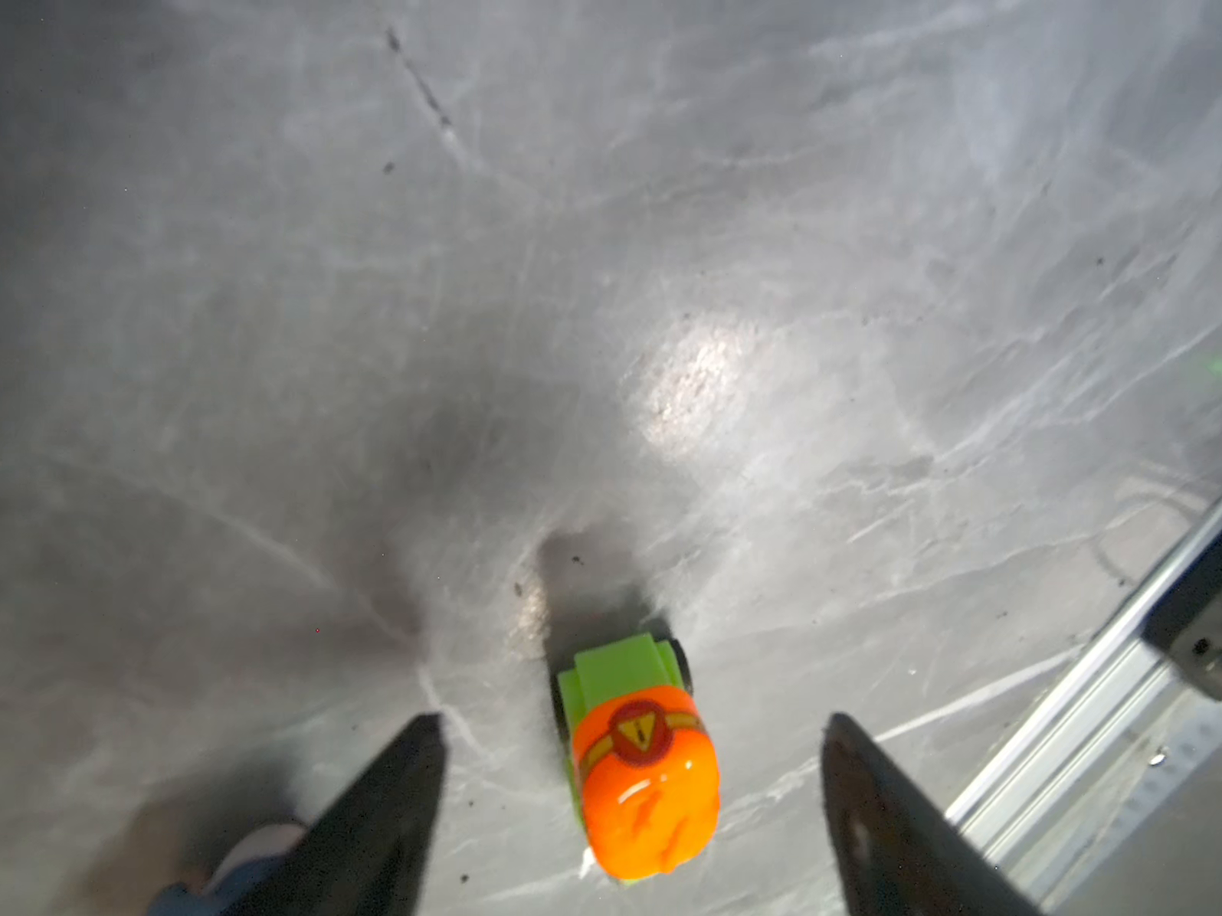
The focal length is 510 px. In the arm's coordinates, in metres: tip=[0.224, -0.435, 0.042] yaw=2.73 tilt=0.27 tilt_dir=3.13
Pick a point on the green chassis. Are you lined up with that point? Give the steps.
Green chassis: at (622, 667)
Spot straight below the gripper: (628, 748)
Gap right in the picture ≈ 0.003 m
Gap up in the picture ≈ 0.006 m
Picture right, in the arm's axes = (cos(yaw), sin(yaw)) = (cos(2.73), sin(2.73)) = (-0.916, 0.400)
Picture up, in the arm's axes = (-sin(yaw), cos(yaw)) = (-0.400, -0.916)
Move = gap right × picture right + gap up × picture up = 0.003 × (-0.916, 0.400) + 0.006 × (-0.400, -0.916) = (-0.005, -0.004) m
New position = tip + move = (0.224, -0.435) + (-0.005, -0.004) = (0.219, -0.439) m
Distance to move = √((-0.005)² + (-0.004)²) = 0.006 m
Lined up (within 0.02 m)? 0.006 < 0.02, so yes
